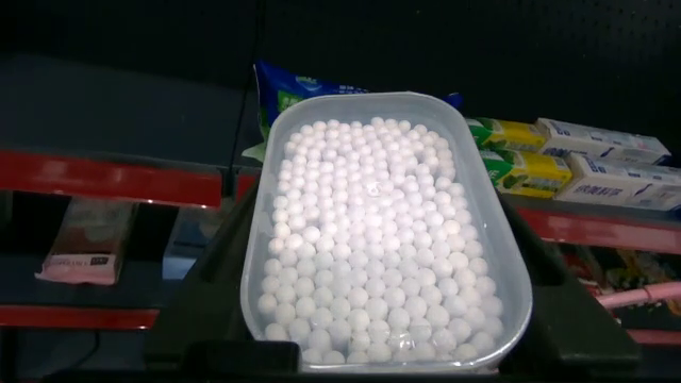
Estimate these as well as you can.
Query: Need depth of pixel (570, 250) from the camera.
Options: 55.5 cm | 96.3 cm
Result: 96.3 cm
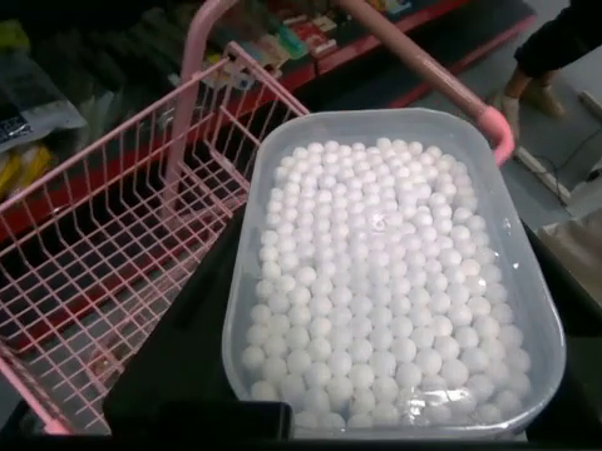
Query: Need depth of pixel (94, 77) from the camera.
Options: 152.1 cm | 80.7 cm | 286.6 cm | 540.1 cm
Result: 80.7 cm
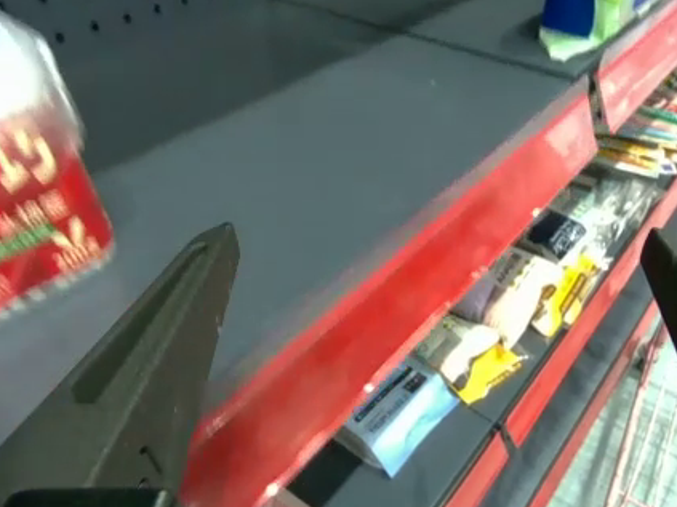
Query: Need depth of pixel (460, 144) from the camera.
Options: 119.0 cm | 57.2 cm | 27.5 cm | 13.2 cm
Result: 27.5 cm
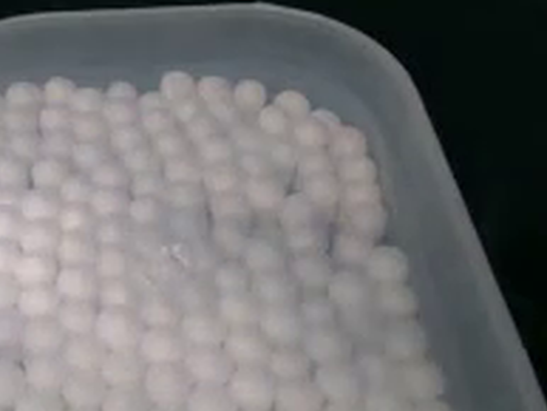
Query: Need depth of pixel (157, 32) from the camera.
Options: 11.9 cm | 22.8 cm
Result: 11.9 cm
